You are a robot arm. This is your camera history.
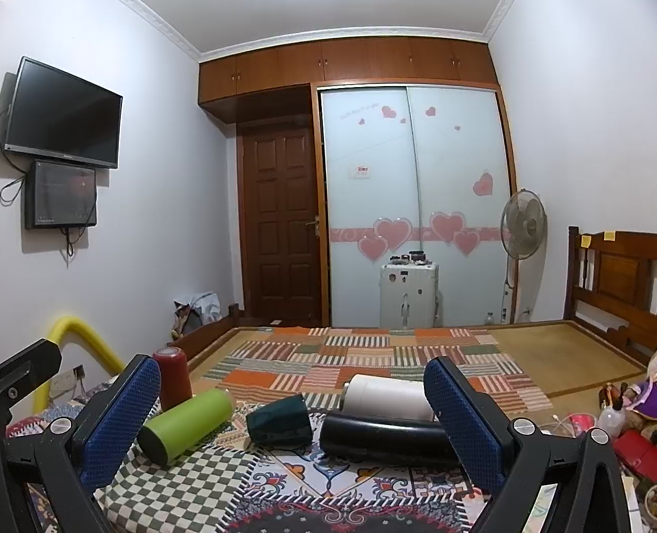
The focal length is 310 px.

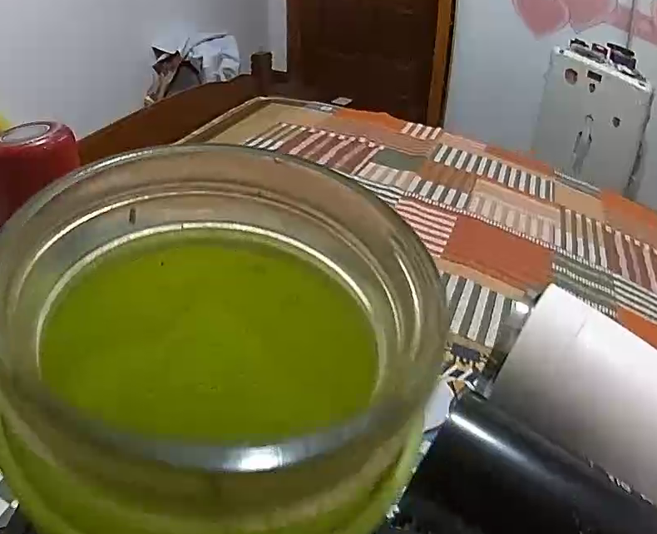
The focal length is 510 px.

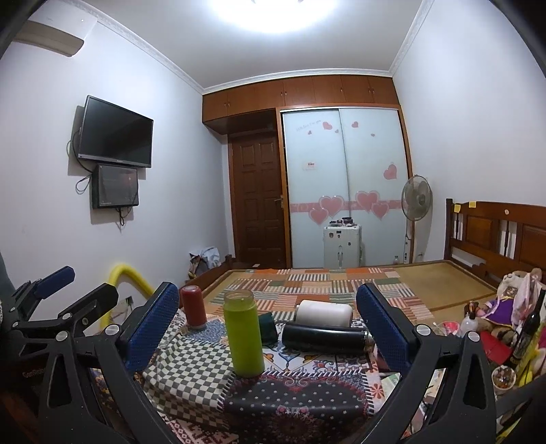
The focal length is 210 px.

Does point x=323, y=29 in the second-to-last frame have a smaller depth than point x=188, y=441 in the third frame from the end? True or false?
false

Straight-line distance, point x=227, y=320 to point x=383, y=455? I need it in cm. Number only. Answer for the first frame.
134.7

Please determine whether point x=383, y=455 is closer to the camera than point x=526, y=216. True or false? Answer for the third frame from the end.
true

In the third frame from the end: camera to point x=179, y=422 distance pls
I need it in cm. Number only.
36.5

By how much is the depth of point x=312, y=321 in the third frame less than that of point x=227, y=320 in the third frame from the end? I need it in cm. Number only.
109.0

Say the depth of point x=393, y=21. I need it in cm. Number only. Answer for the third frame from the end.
193.4

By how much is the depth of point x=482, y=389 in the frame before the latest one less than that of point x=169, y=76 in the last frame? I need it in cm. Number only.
141.3

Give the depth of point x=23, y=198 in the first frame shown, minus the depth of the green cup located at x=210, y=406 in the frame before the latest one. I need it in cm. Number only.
70.2

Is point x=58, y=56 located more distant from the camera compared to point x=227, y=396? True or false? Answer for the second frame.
true

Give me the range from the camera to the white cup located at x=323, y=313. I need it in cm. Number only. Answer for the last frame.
45.9

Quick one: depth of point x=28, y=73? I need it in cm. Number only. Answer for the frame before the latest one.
126.2

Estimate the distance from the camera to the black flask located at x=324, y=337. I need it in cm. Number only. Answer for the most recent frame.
38.8

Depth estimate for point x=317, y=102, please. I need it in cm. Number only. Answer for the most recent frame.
213.9

